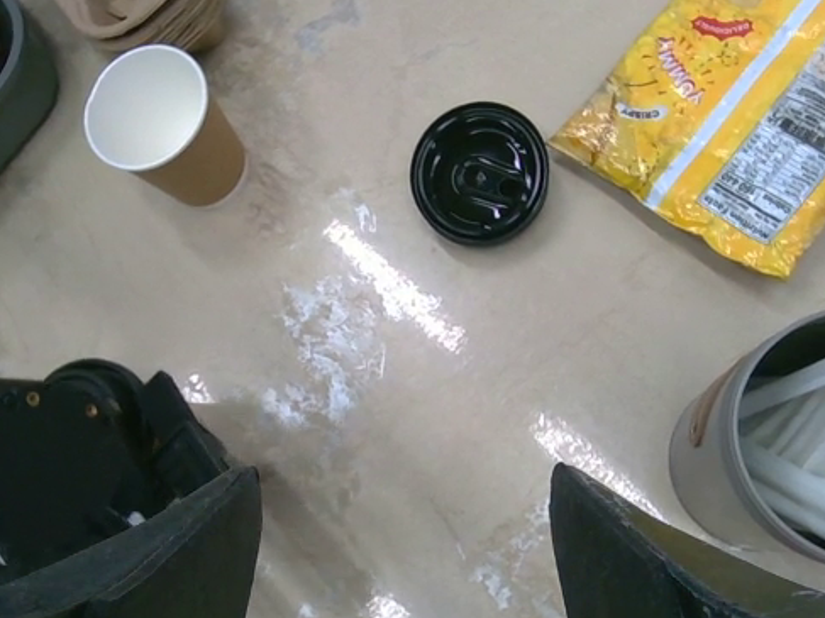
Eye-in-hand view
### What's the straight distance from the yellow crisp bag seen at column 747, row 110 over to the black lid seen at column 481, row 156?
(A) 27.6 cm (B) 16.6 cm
B

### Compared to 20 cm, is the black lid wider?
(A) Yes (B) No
B

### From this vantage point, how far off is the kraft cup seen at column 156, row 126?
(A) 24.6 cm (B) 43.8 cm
B

